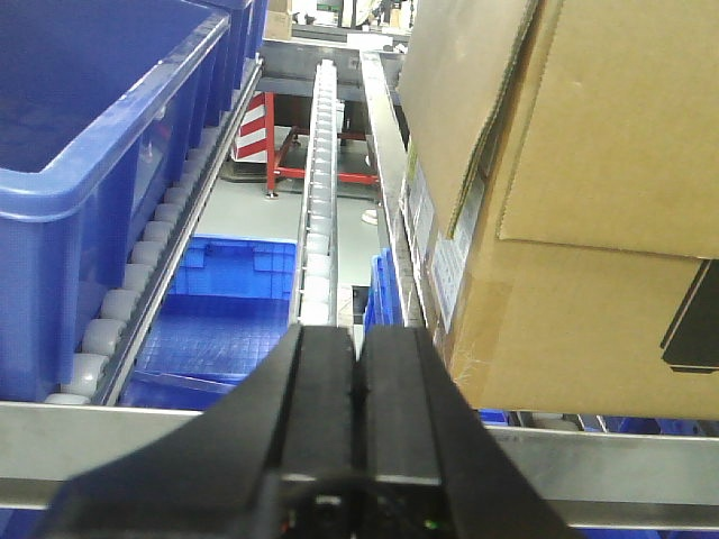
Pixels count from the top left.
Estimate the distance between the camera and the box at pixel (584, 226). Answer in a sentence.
It's roughly 10.2 inches from the lens.
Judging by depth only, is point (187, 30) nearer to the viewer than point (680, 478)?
No
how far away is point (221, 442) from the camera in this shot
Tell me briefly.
Depth: 2.8 inches.
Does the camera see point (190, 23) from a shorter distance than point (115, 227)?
No
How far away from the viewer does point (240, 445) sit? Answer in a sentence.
Its depth is about 2.8 inches.
